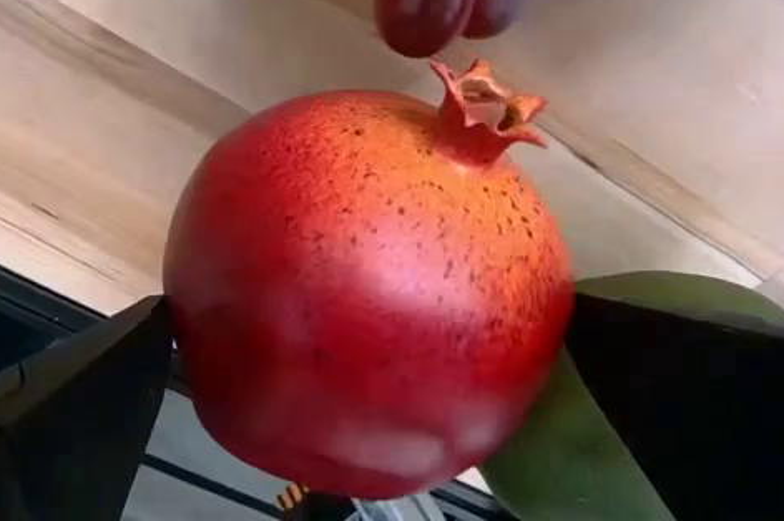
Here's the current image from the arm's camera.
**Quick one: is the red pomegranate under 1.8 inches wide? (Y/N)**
N.

